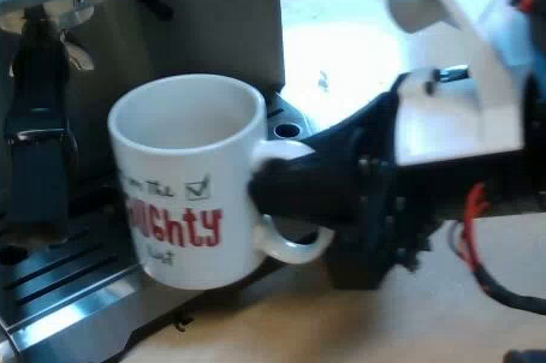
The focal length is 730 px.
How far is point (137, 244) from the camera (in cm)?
41.2
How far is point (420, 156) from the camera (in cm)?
30.1
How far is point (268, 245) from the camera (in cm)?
39.9
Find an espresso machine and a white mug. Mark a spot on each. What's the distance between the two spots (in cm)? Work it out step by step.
Espresso machine: pixel (0, 49), depth ≈ 42.2 cm
White mug: pixel (199, 244), depth ≈ 38.6 cm
Difference across the image ≈ 16.1 cm
Depth difference = 42.2 - 38.6 = 3.6 cm
Total distance = sqrt(difference across the image^2 + depth difference^2) = sqrt(16.1^2 + 3.6^2) = 16.5 cm
